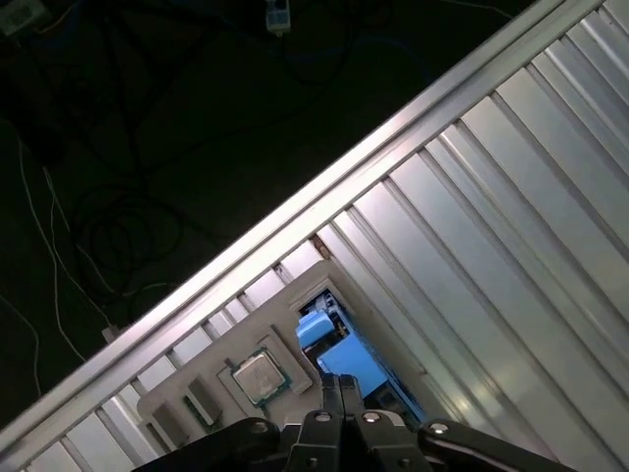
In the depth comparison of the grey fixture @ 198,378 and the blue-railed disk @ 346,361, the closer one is the blue-railed disk.
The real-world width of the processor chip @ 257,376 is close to 0.03 m.
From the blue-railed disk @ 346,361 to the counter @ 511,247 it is 0.22 m.
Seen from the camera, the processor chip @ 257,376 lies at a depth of 0.31 m.
